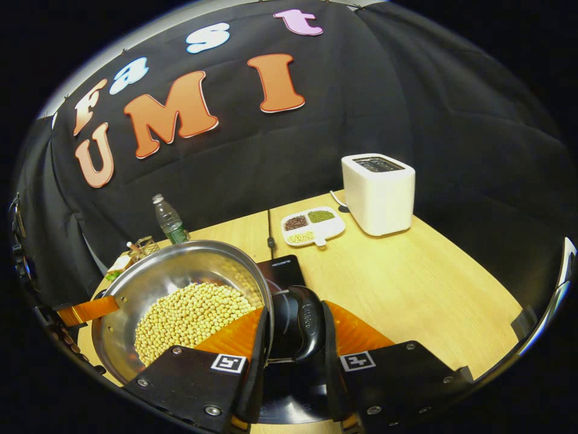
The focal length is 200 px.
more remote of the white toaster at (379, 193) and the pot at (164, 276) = white toaster
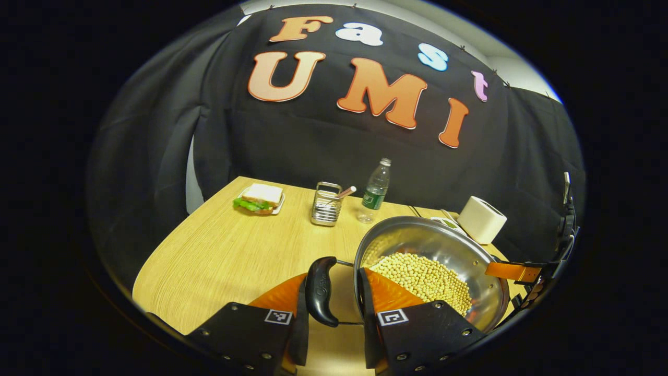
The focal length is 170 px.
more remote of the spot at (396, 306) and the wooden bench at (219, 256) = wooden bench at (219, 256)
